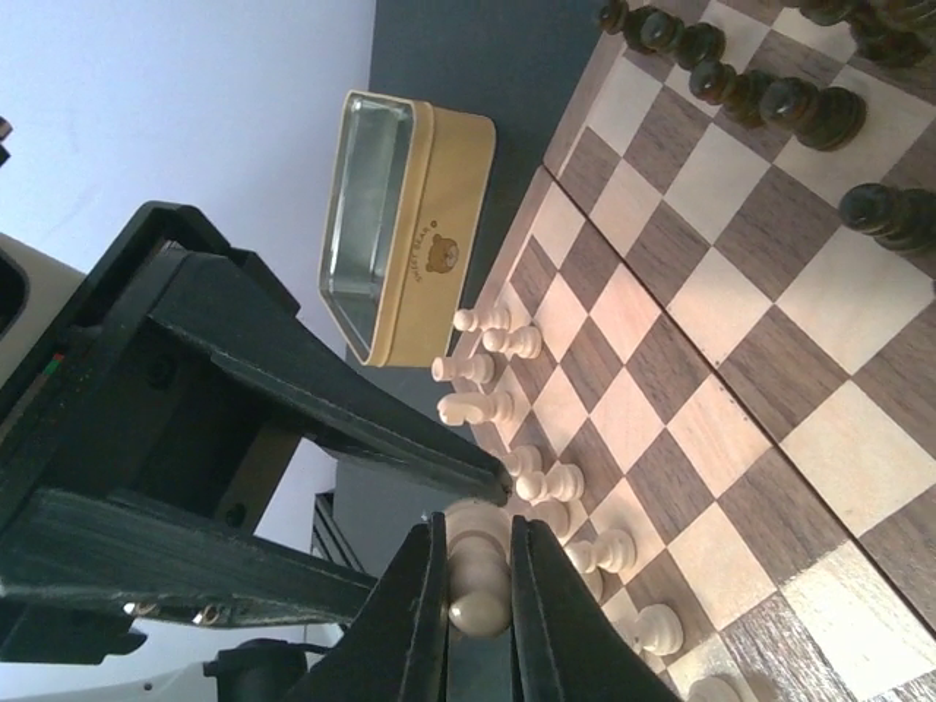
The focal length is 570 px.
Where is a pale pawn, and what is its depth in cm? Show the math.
Position in the image: (476, 369)
Edges: (430, 369), (493, 369)
Size in the image = 493 - 430 = 63 px
Real size ≈ 3.4 cm
Depth = focal length × real size / size in the image = 570 × 3.4 / 63 = 30.8 cm
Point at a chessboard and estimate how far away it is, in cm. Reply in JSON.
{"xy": [733, 373], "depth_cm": 18.1}
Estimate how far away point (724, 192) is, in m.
0.186
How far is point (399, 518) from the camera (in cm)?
49.2
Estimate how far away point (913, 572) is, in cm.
13.5
